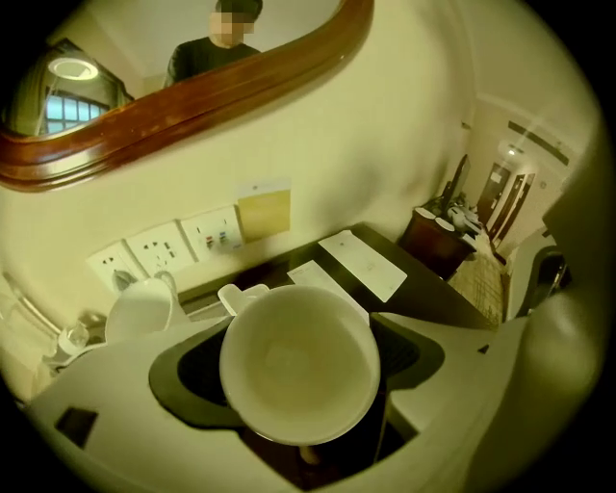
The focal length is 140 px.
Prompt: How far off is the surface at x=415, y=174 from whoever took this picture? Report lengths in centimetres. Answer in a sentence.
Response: In camera coordinates, the surface at x=415, y=174 has a depth of 58 cm.

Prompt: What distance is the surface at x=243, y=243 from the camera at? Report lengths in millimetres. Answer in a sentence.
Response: The estimated depth of the surface at x=243, y=243 from the camera is 272 mm.

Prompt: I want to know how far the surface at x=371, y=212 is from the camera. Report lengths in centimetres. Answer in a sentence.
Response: The z-distance from the camera to the surface at x=371, y=212 is 50 cm.

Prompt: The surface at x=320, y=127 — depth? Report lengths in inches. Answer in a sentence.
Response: In this image, the depth of the surface at x=320, y=127 is roughly 9 in.

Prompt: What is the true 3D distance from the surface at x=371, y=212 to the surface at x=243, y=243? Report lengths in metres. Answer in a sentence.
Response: From the surface at x=371, y=212 to the surface at x=243, y=243 it is 0.45 m.

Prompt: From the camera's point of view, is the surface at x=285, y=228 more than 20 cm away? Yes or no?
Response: Yes.

